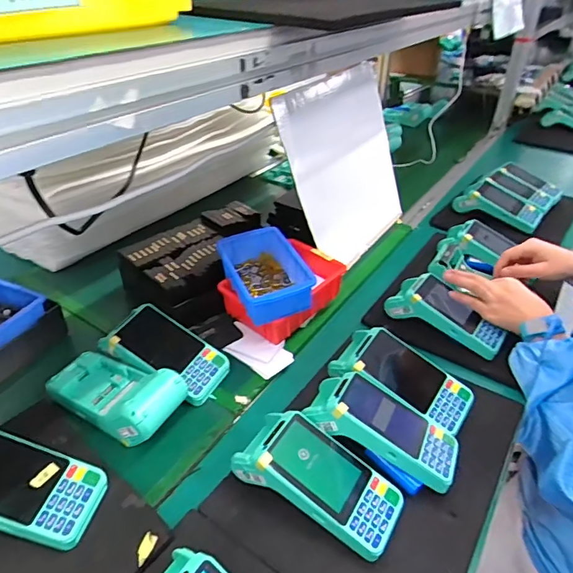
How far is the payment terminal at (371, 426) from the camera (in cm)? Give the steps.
Edge pixels: (319, 389), (457, 464)
Real size ~ 18.2 cm
Apparent size = sqrt((457 - 319)**2 + (464 - 389)**2) = 157 px
Focal length ~ 450 px
Depth = focal length * real size / apparent size = 450 * 18.2 / 157 = 52.2 cm
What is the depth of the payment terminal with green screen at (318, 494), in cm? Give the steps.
Edge pixels: (253, 438), (395, 527)
Real size ~ 17.3 cm
Apparent size = sqrt((395 - 253)**2 + (527 - 438)**2) = 168 px
Depth = focal length * real size / apparent size = 450 * 17.3 / 168 = 46.3 cm
